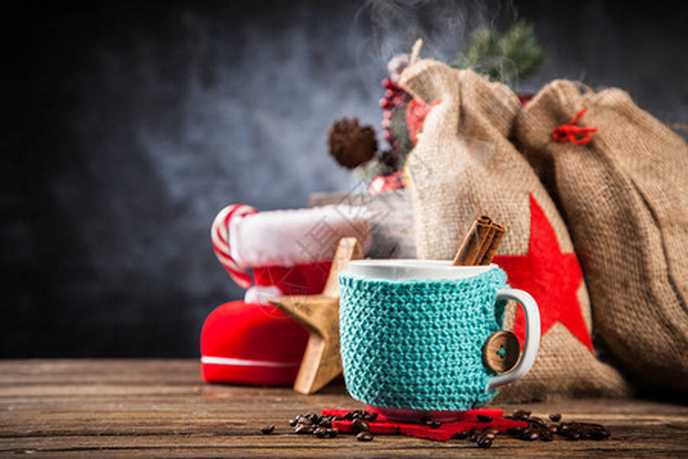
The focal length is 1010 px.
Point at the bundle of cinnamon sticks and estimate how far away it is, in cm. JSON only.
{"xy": [480, 244], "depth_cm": 59.5}
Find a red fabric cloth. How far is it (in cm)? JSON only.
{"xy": [428, 432], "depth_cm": 56.9}
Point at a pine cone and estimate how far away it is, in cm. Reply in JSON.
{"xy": [350, 143], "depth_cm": 83.7}
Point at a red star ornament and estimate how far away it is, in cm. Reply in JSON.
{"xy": [548, 279], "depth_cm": 68.0}
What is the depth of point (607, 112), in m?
0.734
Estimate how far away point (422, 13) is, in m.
0.735
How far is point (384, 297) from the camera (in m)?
0.568
